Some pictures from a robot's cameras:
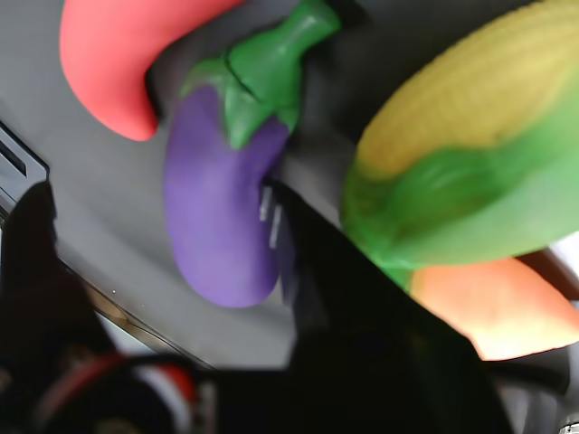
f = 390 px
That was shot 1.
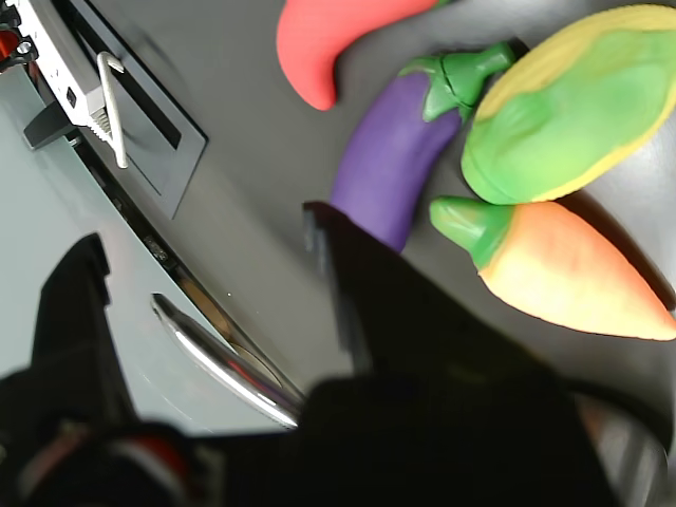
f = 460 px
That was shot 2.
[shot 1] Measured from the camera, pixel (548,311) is 0.121 m away.
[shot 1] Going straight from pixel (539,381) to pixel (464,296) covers 0.167 m.
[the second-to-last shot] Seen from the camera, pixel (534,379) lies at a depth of 0.197 m.
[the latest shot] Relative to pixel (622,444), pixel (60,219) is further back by 0.259 m.
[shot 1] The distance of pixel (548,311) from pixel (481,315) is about 0.038 m.
